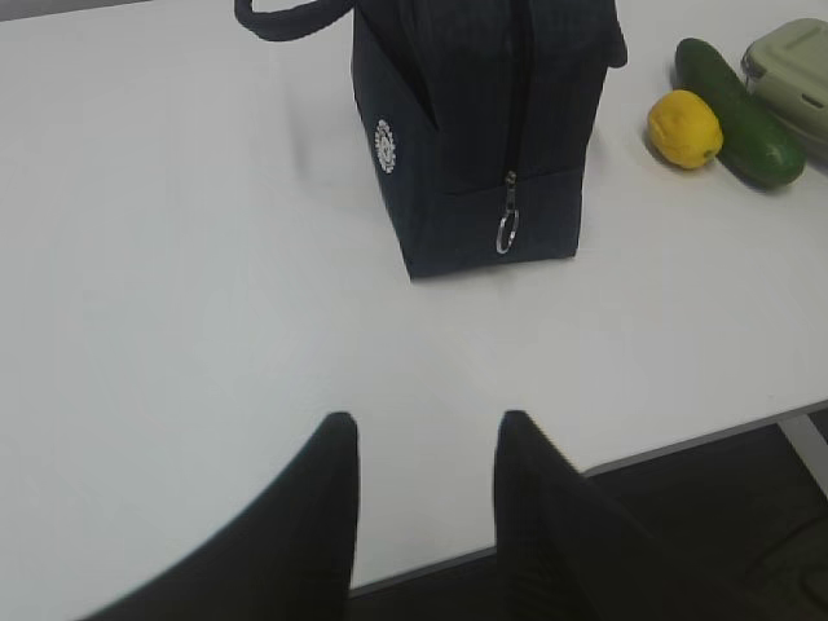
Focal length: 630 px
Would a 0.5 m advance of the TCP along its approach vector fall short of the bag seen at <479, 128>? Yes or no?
No

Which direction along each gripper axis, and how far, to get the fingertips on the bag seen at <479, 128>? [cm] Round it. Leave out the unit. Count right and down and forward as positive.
[3, -4, 24]

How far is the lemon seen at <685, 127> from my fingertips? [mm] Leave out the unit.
432

